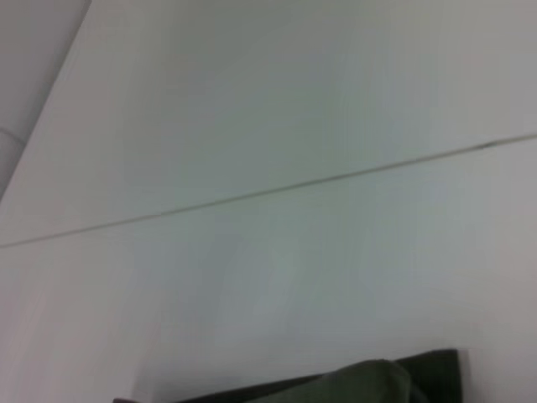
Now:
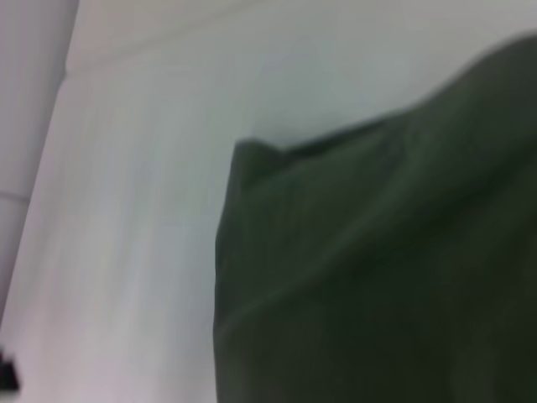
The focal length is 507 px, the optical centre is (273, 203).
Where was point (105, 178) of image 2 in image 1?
[1, 379]
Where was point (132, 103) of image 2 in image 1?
[47, 298]
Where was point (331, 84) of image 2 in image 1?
[255, 310]
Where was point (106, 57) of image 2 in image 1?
[27, 244]
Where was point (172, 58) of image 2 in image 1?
[97, 256]
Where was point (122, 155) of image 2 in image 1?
[24, 355]
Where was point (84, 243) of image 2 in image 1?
out of view
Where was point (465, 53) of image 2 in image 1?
[380, 302]
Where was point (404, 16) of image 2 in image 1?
[324, 256]
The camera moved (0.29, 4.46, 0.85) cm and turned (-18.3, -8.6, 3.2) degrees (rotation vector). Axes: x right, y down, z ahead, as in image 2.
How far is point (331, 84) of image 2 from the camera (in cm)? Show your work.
Match in image 1: (255, 310)
Lens distortion: small
Corrected for the turn = (255, 310) rotated by (18.3, 8.6, -3.2) degrees = (333, 145)
Shift in y = 145 − 84 = 61 px
Pixels from centre = 145 − 203 = -58 px
Depth = (focal length × move down − pixels from centre × move ahead) / shift = (507 × 4.46 − (-58) × 0.85) / 61 = (2261.22 − (-49.3)) / 61 = 2310.52 / 61 = 37.9 cm
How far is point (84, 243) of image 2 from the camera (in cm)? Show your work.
Match in image 1: out of view, so can't triangulate
Depth ≈ 62.3 cm
